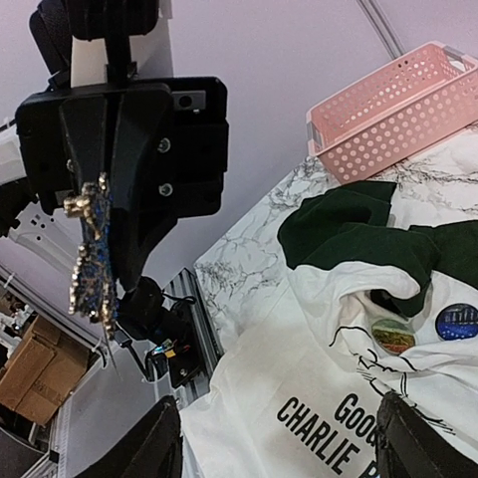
**Question:** is the robot's hand on the left or right of the smaller badge @ <390, 334> in this shot?
[A] right
[B] left
**Answer:** B

**Question:** If the gripper has to reach the pink basket @ <417, 100>, which way should it move vertically in the image, up or down?
[A] down
[B] up
**Answer:** B

**Question:** How does the pink basket @ <417, 100> compare with the smaller badge @ <390, 334> in distance from the camera? Pick closer or farther.
[A] farther
[B] closer
**Answer:** A

